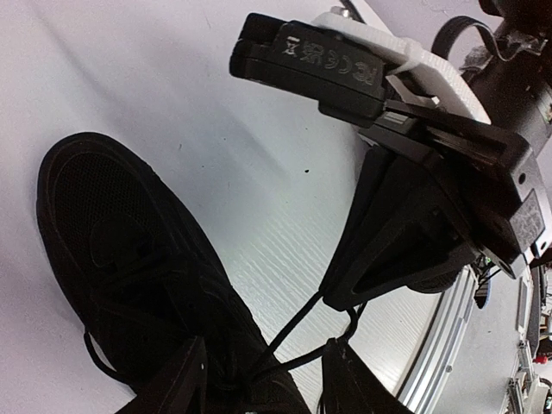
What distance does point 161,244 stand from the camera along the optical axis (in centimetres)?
13.8

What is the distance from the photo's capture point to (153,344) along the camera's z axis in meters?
0.12

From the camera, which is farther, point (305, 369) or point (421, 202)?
point (305, 369)

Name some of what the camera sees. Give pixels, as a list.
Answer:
- lace [285,331]

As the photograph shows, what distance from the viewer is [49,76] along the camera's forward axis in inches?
7.03

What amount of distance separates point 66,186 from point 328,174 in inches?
9.44

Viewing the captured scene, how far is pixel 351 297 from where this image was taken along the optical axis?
5.30 inches

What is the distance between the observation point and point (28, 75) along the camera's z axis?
169mm

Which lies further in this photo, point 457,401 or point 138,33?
point 457,401

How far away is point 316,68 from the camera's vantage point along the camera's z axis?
8.2 centimetres

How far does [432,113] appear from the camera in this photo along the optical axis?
0.348 feet

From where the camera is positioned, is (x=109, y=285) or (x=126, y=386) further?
(x=126, y=386)

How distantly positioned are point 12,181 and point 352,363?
0.759 feet

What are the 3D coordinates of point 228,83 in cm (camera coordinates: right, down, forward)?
(-3.8, -11.2, 26.1)

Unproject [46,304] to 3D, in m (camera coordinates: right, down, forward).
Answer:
(-0.152, 0.070, 0.152)

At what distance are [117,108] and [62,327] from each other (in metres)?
0.17

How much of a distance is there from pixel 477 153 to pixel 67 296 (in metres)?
0.20

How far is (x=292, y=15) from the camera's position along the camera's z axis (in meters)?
0.33
